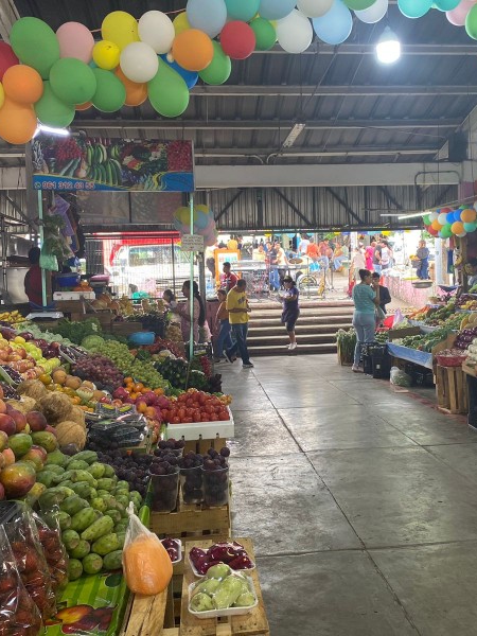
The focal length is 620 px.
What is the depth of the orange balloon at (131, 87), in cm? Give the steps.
Edge pixels: (119, 66), (132, 107)
True size ≈ 36.4 cm
Apparent size = √((132 − 119)² + (107 − 66)²) = 43 px
Depth = focal length × true size / apparent size = 620 × 36.4 / 43 = 524.8 cm
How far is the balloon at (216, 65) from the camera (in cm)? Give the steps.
Edge pixels: (221, 45), (204, 83)
True size ≈ 34.6 cm
Apparent size = √((221 − 204)² + (83 − 45)²) = 42 px
Depth = focal length × true size / apparent size = 620 × 34.6 / 42 = 510.8 cm
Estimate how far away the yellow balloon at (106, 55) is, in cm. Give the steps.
Edge pixels: (106, 40), (106, 70)
True size ≈ 23.8 cm
Apparent size = 70 − 40 = 30 px
Depth = focal length × true size / apparent size = 620 × 23.8 / 30 = 491.9 cm
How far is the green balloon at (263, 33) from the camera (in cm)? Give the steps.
Edge pixels: (258, 16), (258, 50)
True size ≈ 28.3 cm
Apparent size = 50 − 16 = 34 px
Depth = focal length × true size / apparent size = 620 × 28.3 / 34 = 516.1 cm
